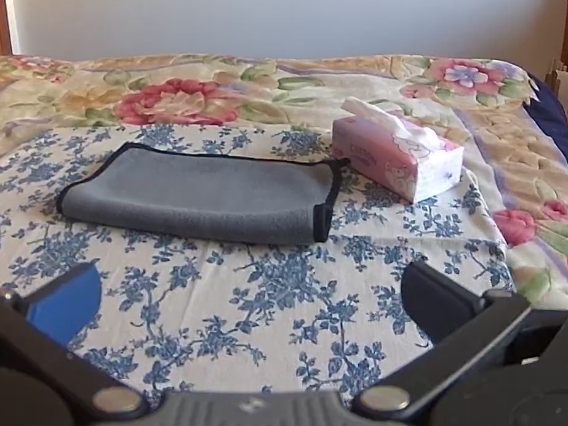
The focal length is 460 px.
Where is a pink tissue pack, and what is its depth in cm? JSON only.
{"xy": [403, 156], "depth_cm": 49.2}
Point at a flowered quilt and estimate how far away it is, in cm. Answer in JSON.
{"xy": [540, 231], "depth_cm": 46.8}
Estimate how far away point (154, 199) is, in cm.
49.6
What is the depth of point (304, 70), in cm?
100.6
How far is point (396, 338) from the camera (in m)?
0.319
